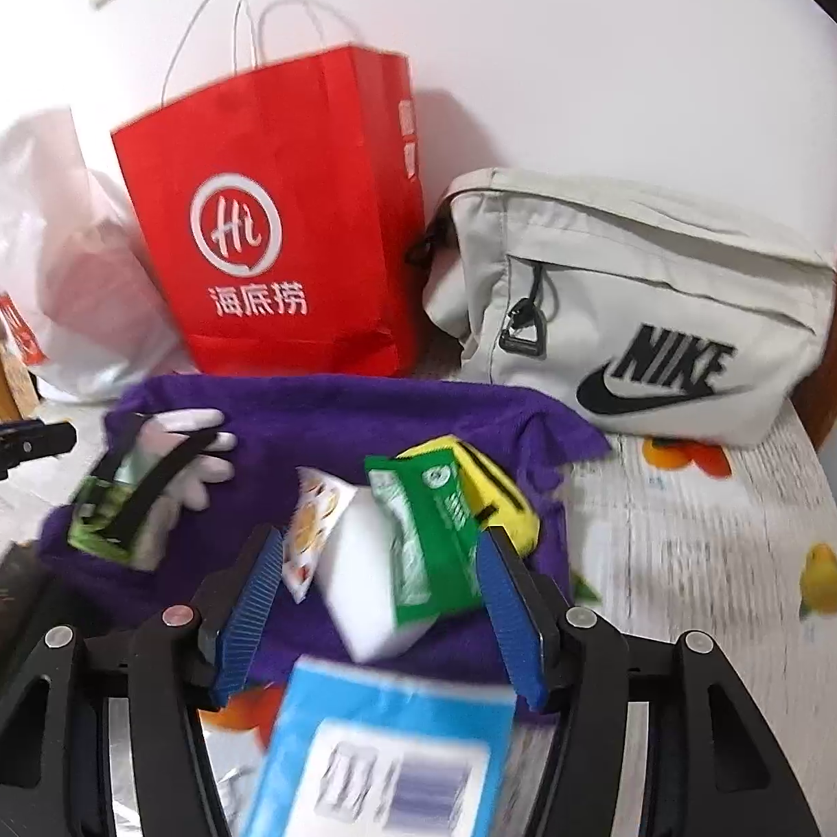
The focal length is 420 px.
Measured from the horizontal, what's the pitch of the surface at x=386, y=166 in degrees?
88
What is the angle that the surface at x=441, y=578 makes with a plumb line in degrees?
81
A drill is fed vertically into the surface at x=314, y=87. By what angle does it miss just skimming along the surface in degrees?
5
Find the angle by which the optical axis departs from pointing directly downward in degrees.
48
